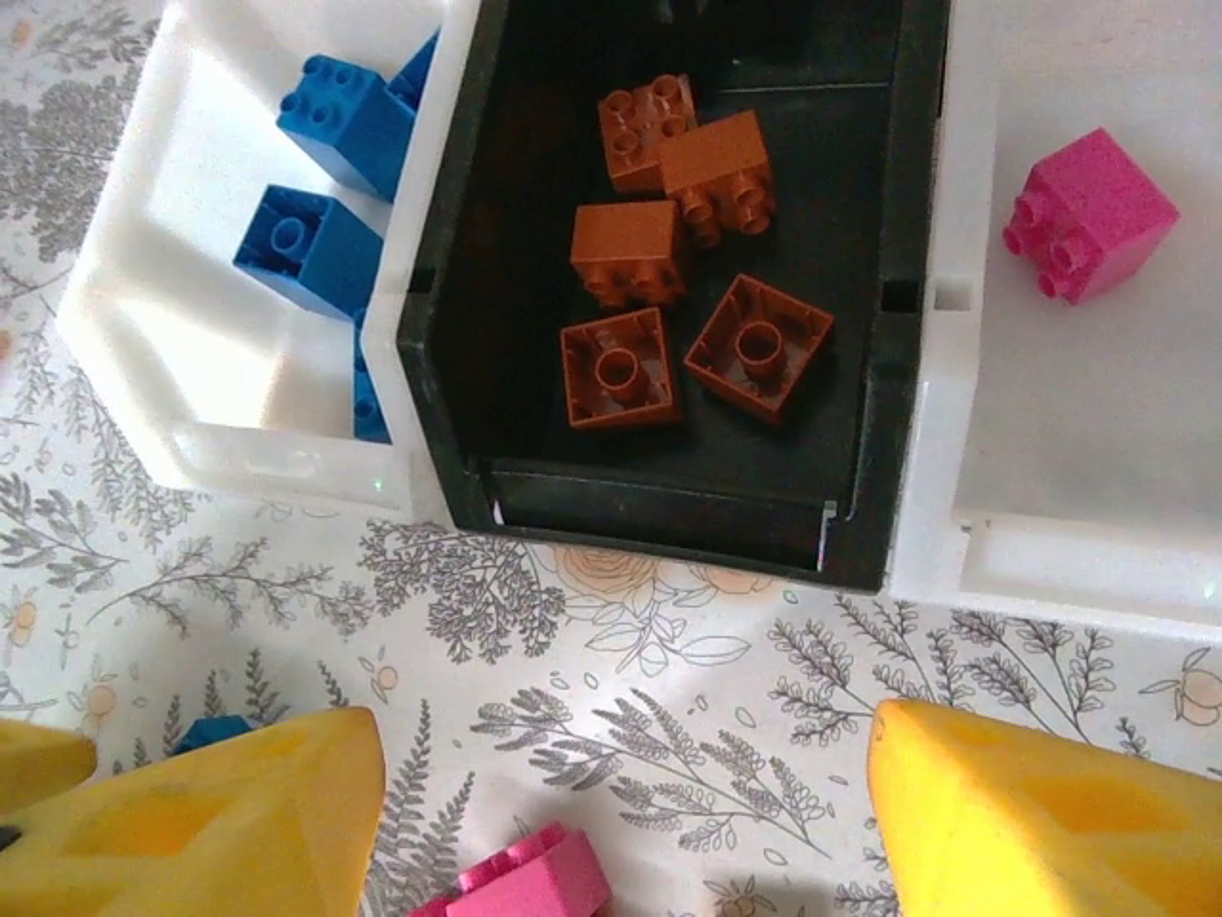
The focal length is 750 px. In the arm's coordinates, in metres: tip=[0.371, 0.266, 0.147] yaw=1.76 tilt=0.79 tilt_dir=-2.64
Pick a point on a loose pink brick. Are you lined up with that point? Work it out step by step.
Loose pink brick: at (535, 879)
Where the gripper would land if it went straight down: (759, 710)
Gap right in the image ≈ -0.056 m
Gap up in the image ≈ -0.040 m
Image right, in the arm's axes = (cos(yaw), sin(yaw)) = (cos(1.76), sin(1.76)) = (-0.188, 0.982)
Image up, in the arm's axes = (-sin(yaw), cos(yaw)) = (-0.982, -0.188)
Move = gap right · image right + gap up · image up = -0.056 · (-0.188, 0.982) + (-0.040) · (-0.982, -0.188) = (0.050, -0.047) m
Goal = tip + move = (0.371, 0.266) + (0.050, -0.047) = (0.421, 0.219) m
Distance to move = √(0.050² + (-0.047)²) = 0.069 m
Lined up (within 0.02 m)? 0.069 ≥ 0.02, so no
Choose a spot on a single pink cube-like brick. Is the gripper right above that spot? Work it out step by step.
Single pink cube-like brick: at (1089, 213)
Where the gripper would land if it went straight down: (759, 710)
Gap right in the image ≈ 0.097 m
Gap up in the image ≈ 0.119 m
Image right, in the arm's axes = (cos(yaw), sin(yaw)) = (cos(1.76), sin(1.76)) = (-0.188, 0.982)
Image up, in the arm's axes = (-sin(yaw), cos(yaw)) = (-0.982, -0.188)
Move = gap right · image right + gap up · image up = 0.097 · (-0.188, 0.982) + 0.119 · (-0.982, -0.188) = (-0.135, 0.073) m
Goal = tip + move = (0.371, 0.266) + (-0.135, 0.073) = (0.236, 0.339) m
Distance to move = √((-0.135)² + 0.073²) = 0.153 m
Lined up (within 0.02 m)? 0.153 ≥ 0.02, so no
